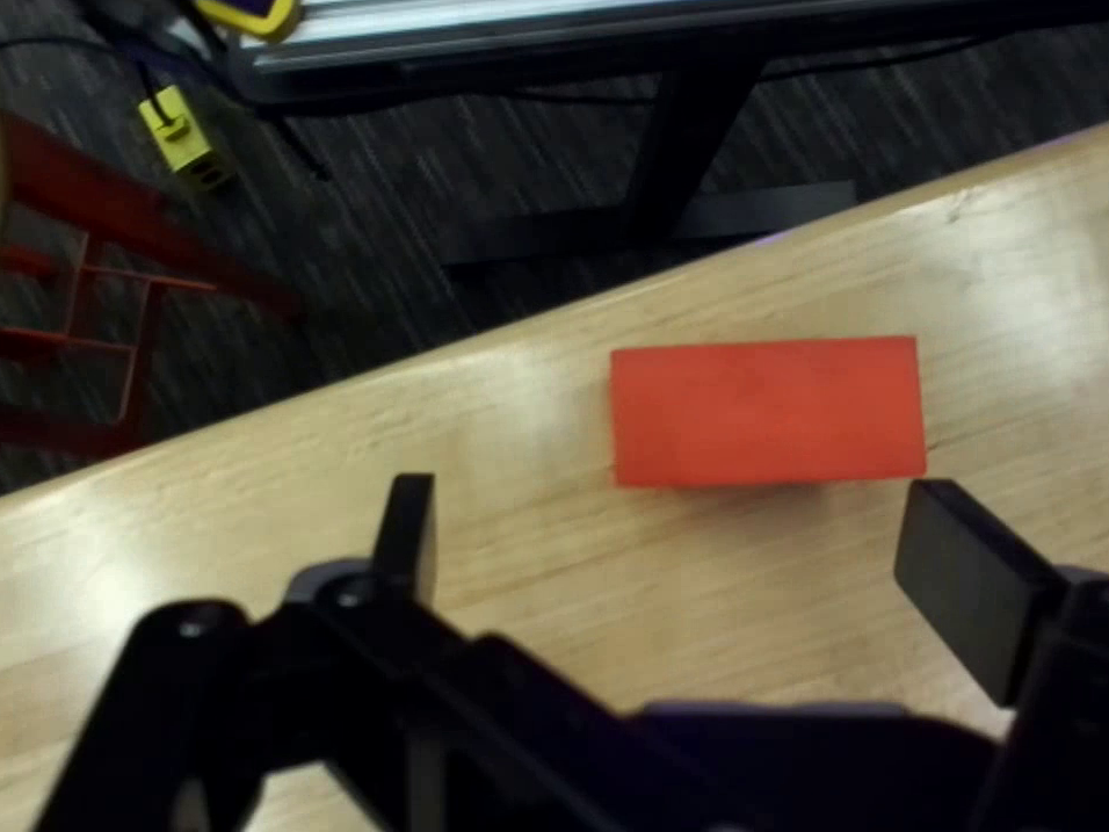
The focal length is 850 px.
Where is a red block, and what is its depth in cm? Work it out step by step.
Position in the image: (763, 412)
Edges: (612, 419), (920, 406)
Apparent span = √((920 - 612)² + (419 - 406)²) = 308 px
Physical span ≈ 8.0 cm
Depth = focal length × physical span / apparent span = 850 × 8.0 / 308 = 22.1 cm
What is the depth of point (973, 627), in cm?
13.6
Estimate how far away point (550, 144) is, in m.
1.343
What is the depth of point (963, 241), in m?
0.267
